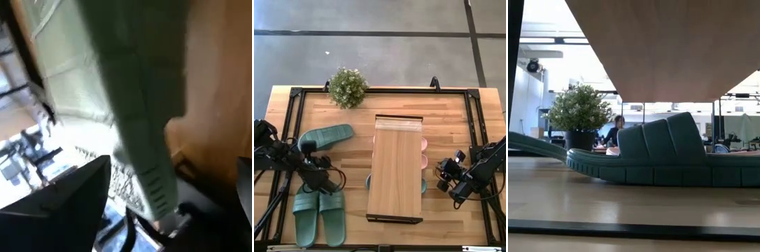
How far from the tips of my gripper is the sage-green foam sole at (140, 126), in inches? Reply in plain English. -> I'd put it at 1.1 inches.
